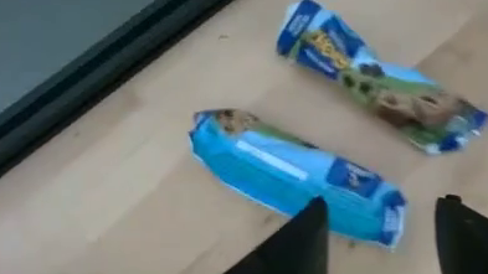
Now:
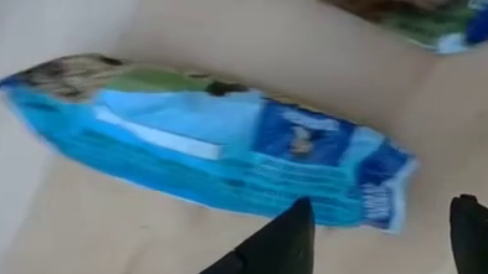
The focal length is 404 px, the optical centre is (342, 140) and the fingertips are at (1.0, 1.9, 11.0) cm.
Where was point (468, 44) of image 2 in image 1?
[441, 150]
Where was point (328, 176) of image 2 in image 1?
[364, 203]
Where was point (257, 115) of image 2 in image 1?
[331, 162]
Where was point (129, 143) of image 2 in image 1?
[252, 164]
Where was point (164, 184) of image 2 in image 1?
[262, 194]
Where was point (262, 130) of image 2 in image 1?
[332, 171]
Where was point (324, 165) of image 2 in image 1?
[363, 197]
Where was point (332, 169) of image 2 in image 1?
[367, 199]
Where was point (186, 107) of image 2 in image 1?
[293, 150]
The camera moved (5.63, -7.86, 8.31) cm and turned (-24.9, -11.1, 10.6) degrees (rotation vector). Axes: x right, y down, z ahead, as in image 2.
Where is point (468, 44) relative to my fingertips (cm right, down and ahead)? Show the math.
Match in image 1: (441, 150)
Lens distortion: small
With the camera's turn undone = (441, 150) rotated by (24.9, 11.1, -10.6) degrees = (528, -73)
Disparity in y = -73 - 44 = -117 px
Pixels from centre = -73 - 140 = -213 px
Depth = (focal length * move down - pixels from centre * move ahead) / disparity = (404 * (-7.86) - (-213) * 8.31) / (-117) = (-3175.44 - (-1770.03)) / (-117) = -1405.41 / (-117) = 12.0 cm
Right of the camera = (x - centre x) * depth / focal length = (468 - 342) * 12.0 / 404 = 3.7 cm
Down from the camera = (y - centre y) * depth / focal length = (44 - 140) * 12.0 / 404 = -2.9 cm
From the fingertips = (right, down, depth) - fingertips = (3.7, -2.9, 12.0) - (1.0, 1.9, 11.0) = (2.7, -4.8, 1.0) cm
Between the fingers? no
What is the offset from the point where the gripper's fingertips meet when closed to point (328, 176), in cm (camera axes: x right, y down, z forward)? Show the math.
Match in image 1: (364, 203)
Lens distortion: small
With the camera's turn undone = (364, 203) rotated by (24.9, 11.1, -10.6) degrees = (442, 10)
Disparity in y = 10 - 176 = -166 px
Pixels from centre = 10 - 140 = -130 px
Depth = (focal length * move down - pixels from centre * move ahead) / disparity = (404 * (-7.86) - (-130) * 8.31) / (-166) = (-3175.44 - (-1080.3)) / (-166) = -2095.14 / (-166) = 12.6 cm
Right of the camera = (x - centre x) * depth / focal length = (328 - 342) * 12.6 / 404 = -0.4 cm
Down from the camera = (y - centre y) * depth / focal length = (176 - 140) * 12.6 / 404 = 1.1 cm
From the fingertips = (right, down, depth) - fingertips = (-0.4, 1.1, 12.6) - (1.0, 1.9, 11.0) = (-1.4, -0.8, 1.6) cm
Between the fingers? no
